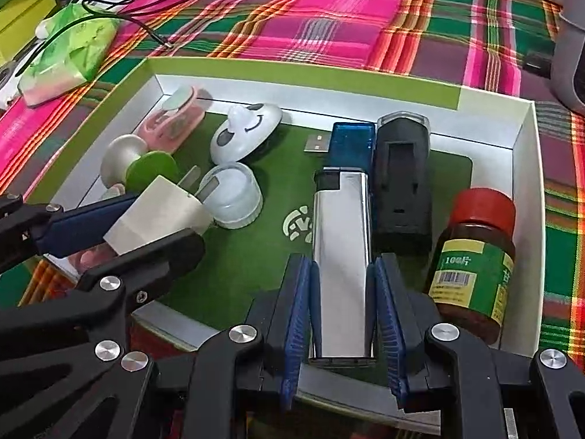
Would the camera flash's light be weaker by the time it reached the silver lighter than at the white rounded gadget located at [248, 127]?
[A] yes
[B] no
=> B
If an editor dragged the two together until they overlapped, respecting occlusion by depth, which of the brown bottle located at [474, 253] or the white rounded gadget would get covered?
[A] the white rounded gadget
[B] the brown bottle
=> A
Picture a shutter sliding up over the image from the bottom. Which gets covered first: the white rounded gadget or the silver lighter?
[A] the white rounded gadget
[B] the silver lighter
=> B
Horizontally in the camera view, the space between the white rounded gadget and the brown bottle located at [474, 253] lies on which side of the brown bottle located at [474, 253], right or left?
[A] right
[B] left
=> B
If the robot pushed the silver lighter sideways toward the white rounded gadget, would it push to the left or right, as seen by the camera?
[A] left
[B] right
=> A
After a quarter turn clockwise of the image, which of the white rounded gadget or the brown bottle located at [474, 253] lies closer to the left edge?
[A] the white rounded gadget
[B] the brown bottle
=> B
